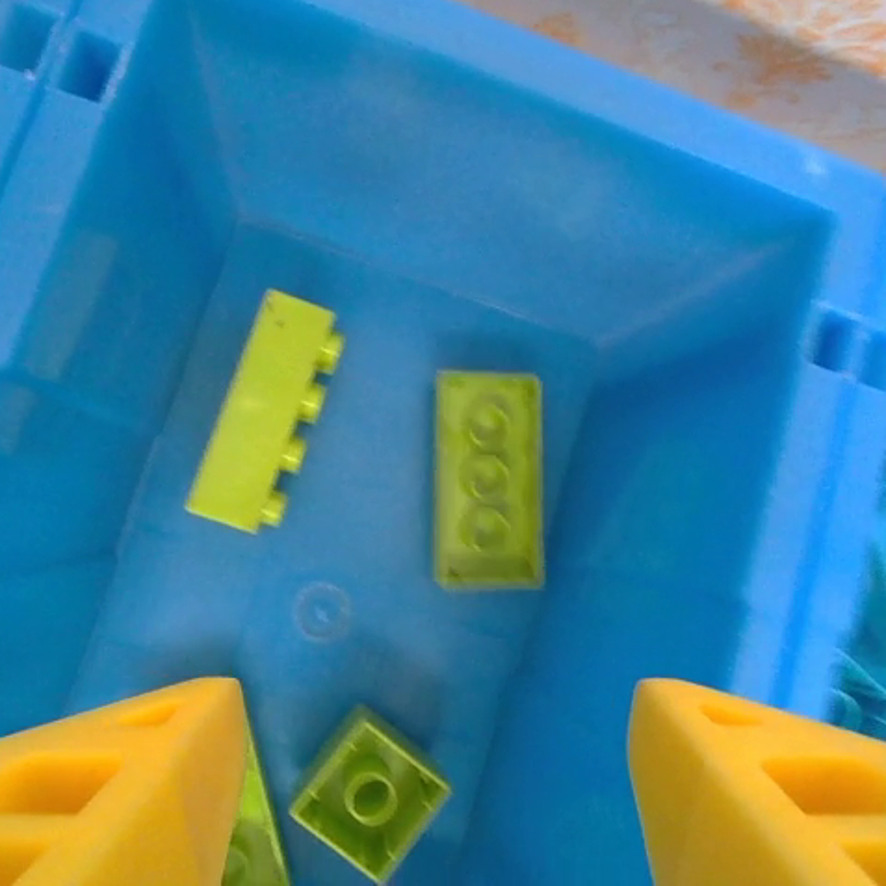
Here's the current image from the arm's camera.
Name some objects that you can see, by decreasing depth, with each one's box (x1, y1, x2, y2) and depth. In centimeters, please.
- green toy brick: [435, 371, 544, 589], 22.0 cm
- green toy brick: [292, 710, 451, 882], 20.2 cm
- green toy brick: [186, 290, 344, 533], 19.8 cm

